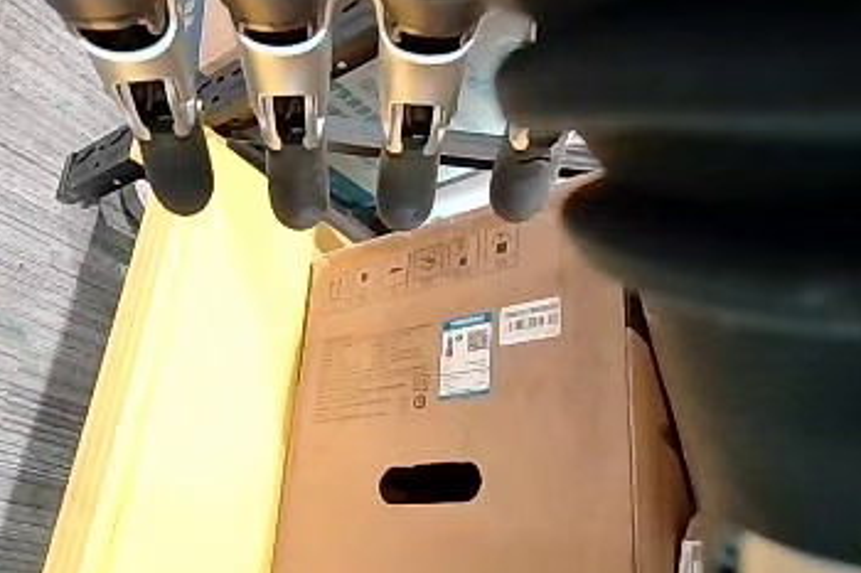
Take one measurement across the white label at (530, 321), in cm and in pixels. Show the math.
Real size: about 4.2 cm
Opposite edges: (499, 327), (560, 316)
Size in pixels = sqrt((560 - 499)^2 + (327 - 316)^2) = 62 px
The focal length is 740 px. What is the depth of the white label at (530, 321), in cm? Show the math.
Distance = focal length * real size / size in pixels = 740 * 4.2 / 62 = 50.1 cm
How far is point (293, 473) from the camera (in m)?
0.589
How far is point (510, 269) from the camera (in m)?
0.535
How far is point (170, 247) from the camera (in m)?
0.556
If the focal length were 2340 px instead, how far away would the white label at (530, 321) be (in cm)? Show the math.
Distance = focal length * real size / size in pixels = 2340 * 4.2 / 62 = 158.5 cm
